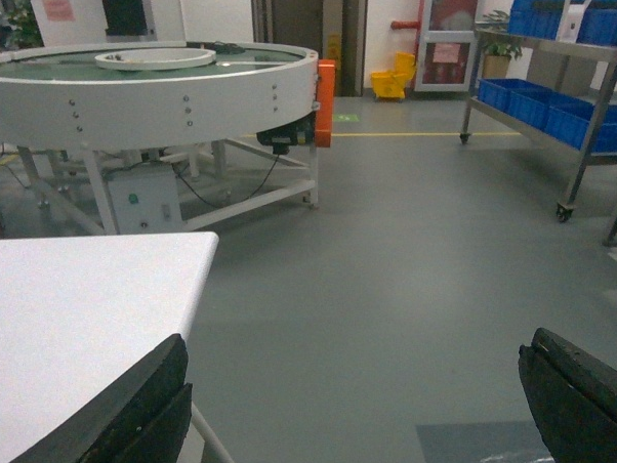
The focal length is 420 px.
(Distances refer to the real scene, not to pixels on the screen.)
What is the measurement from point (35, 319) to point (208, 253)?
0.223 m

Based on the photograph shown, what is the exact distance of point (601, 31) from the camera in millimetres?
2311

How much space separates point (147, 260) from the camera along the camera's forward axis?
23.56 inches

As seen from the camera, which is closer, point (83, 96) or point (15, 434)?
point (15, 434)

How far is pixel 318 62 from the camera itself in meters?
2.075

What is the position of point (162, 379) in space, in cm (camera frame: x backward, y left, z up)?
(-8.6, 3.0, -3.1)

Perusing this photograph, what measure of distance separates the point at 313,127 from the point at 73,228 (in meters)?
1.365

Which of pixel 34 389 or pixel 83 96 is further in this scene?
pixel 83 96

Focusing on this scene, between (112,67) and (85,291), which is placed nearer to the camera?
(85,291)

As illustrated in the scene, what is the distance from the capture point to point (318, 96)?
2084 millimetres

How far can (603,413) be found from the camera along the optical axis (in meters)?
0.074

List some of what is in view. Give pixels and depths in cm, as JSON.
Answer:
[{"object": "shelf", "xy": [592, 128], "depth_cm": 206.7}]

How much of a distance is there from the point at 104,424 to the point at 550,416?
0.302ft

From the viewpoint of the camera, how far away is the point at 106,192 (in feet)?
5.264

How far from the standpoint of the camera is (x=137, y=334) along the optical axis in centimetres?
46.7

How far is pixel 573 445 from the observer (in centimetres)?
8.3

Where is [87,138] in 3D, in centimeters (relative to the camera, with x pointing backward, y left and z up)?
(-149.4, 77.4, 32.5)

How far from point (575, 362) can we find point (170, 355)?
84 mm
